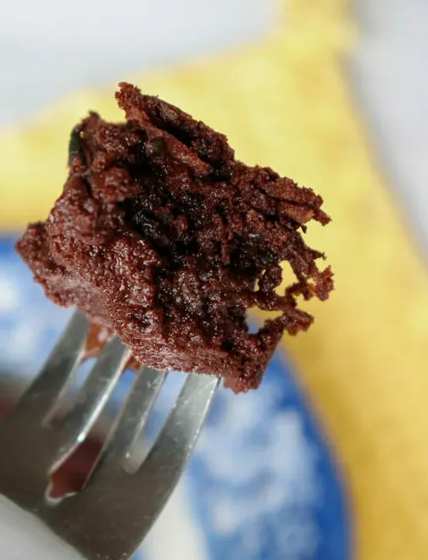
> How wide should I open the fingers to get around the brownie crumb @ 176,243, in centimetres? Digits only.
3.3
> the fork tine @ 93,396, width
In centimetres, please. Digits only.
0.4
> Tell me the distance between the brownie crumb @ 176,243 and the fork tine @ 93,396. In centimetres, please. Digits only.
3.1
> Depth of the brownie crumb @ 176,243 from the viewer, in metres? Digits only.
0.111
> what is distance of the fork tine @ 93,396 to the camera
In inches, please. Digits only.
5.1
